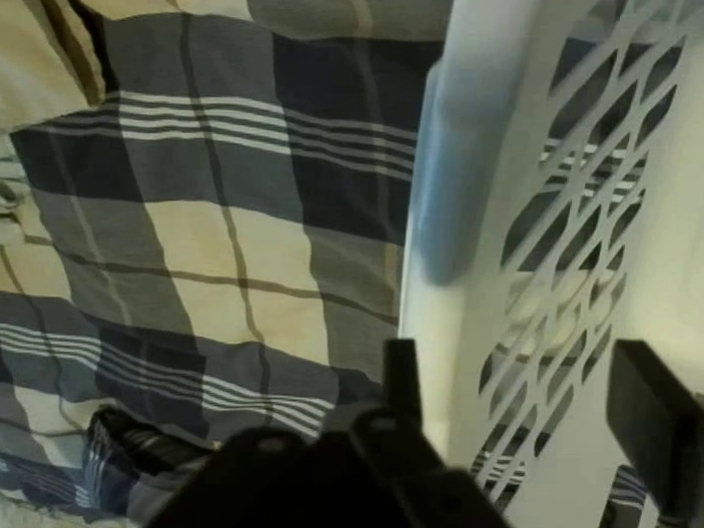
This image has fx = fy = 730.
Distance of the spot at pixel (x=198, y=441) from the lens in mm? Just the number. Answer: 811
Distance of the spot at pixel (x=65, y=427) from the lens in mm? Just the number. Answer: 937
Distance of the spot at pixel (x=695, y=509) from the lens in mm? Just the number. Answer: 120
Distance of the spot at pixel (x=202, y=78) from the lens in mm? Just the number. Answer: 529
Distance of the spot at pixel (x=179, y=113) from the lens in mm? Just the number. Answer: 558
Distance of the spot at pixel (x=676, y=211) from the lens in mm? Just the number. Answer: 432
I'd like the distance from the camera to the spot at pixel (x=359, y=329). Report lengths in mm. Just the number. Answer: 613
